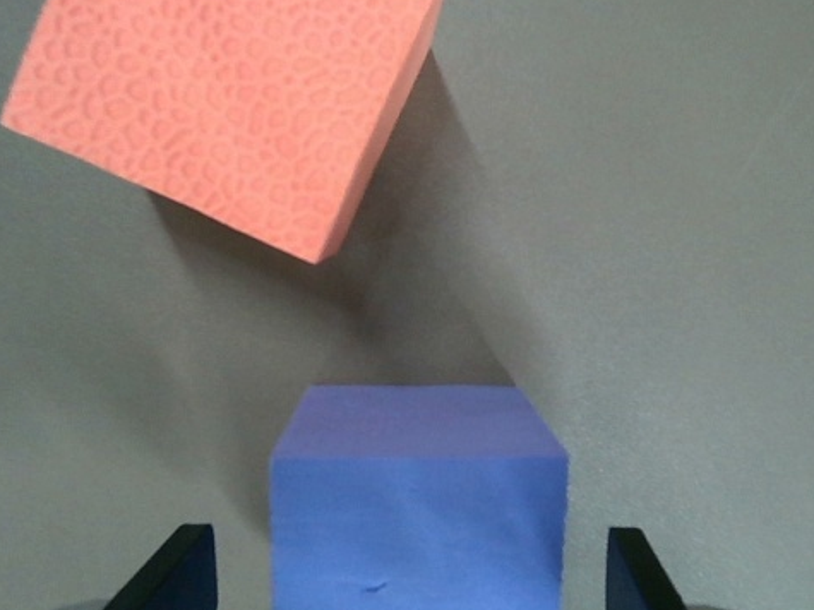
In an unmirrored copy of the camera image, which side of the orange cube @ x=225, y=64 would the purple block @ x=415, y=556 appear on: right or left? Right
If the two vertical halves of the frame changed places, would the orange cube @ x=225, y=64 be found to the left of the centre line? No
